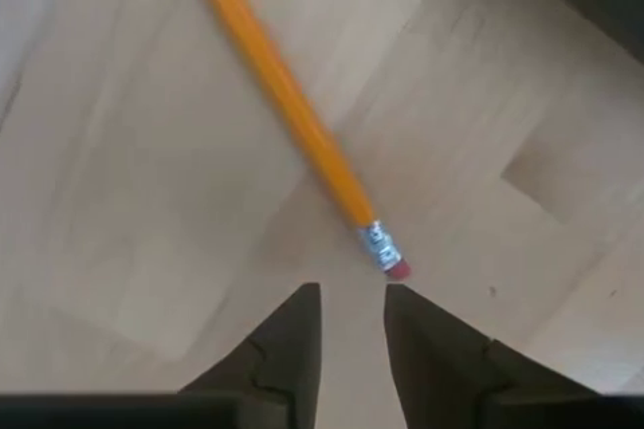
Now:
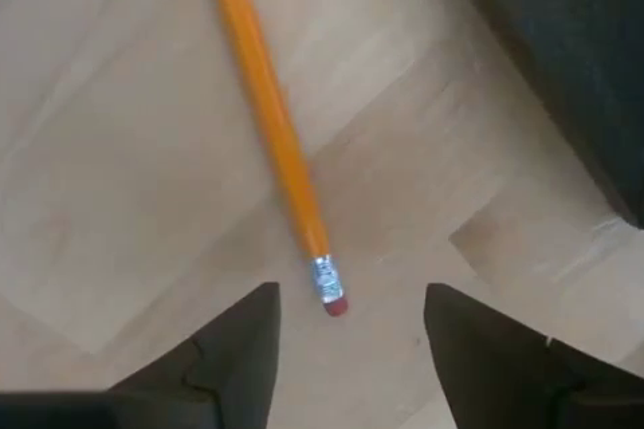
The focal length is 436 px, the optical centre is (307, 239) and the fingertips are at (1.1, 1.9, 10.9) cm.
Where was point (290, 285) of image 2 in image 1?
[345, 260]
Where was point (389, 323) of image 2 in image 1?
[458, 276]
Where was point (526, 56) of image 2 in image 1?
out of view
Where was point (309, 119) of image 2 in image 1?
[327, 94]
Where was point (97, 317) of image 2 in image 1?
[173, 325]
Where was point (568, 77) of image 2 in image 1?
out of view
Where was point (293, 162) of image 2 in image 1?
[320, 140]
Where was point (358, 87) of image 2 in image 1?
[368, 46]
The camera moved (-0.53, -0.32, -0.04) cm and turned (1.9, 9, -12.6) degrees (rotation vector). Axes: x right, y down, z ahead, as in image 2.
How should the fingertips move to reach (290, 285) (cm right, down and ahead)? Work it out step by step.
In image 1: (345, 260)
Lens distortion: small
Without the rotation = (345, 260) rotated by (-1.9, -9, 12.6) degrees = (270, 275)
Disparity in x = 270 - 290 = -20 px
Pixels from centre = 270 - 307 = -37 px
Depth = (focal length * move right - pixels from centre * move ahead) / disparity = (436 * (-0.53) - (-37) * (-0.04)) / (-20) = (-231.08 - 1.48) / (-20) = -232.56 / (-20) = 11.6 cm
Right of the camera = (x - centre x) * depth / focal length = (290 - 307) * 11.6 / 436 = -0.5 cm
Down from the camera = (y - centre y) * depth / focal length = (285 - 239) * 11.6 / 436 = 1.2 cm
From the fingertips = (right, down, depth) - fingertips = (-0.5, 1.2, 11.6) - (1.1, 1.9, 10.9) = (-1.6, -0.7, 0.7) cm
Would closing now pinch that exact spot? maybe
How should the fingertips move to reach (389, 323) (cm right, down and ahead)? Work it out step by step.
In image 1: (458, 276)
Lens distortion: small
Without the rotation = (458, 276) rotated by (-1.9, -9, 12.6) degrees = (373, 312)
Disparity in x = 373 - 389 = -16 px
Pixels from centre = 373 - 307 = 66 px
Depth = (focal length * move right - pixels from centre * move ahead) / disparity = (436 * (-0.53) - 66 * (-0.04)) / (-16) = (-231.08 - (-2.64)) / (-16) = -228.44 / (-16) = 14.3 cm
Right of the camera = (x - centre x) * depth / focal length = (389 - 307) * 14.3 / 436 = 2.7 cm
Down from the camera = (y - centre y) * depth / focal length = (323 - 239) * 14.3 / 436 = 2.8 cm
From the fingertips = (right, down, depth) - fingertips = (2.7, 2.8, 14.3) - (1.1, 1.9, 10.9) = (1.6, 0.9, 3.4) cm
Would closing now pinch that exact spot? no
